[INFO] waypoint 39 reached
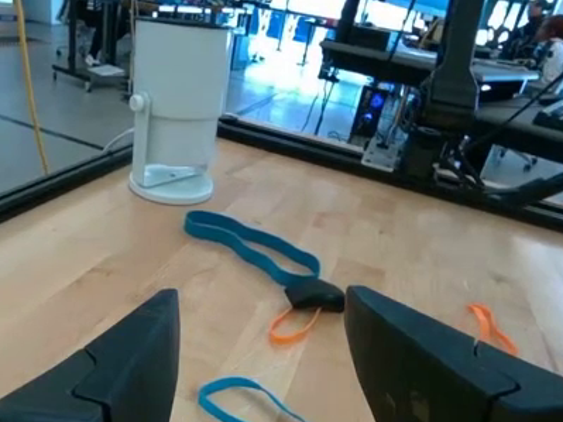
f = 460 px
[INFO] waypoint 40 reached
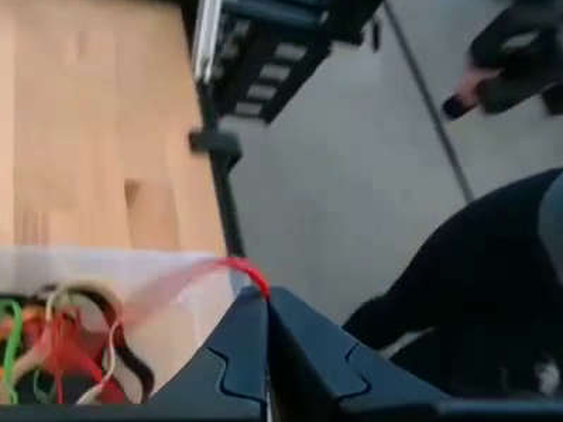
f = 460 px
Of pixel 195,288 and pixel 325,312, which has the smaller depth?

pixel 195,288

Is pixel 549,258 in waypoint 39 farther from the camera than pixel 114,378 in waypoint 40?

yes

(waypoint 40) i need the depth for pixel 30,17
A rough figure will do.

44 centimetres

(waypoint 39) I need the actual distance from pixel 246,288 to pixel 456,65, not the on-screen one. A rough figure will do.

49 centimetres

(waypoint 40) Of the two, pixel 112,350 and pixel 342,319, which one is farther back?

pixel 342,319

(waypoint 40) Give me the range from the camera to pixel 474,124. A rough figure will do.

250 centimetres

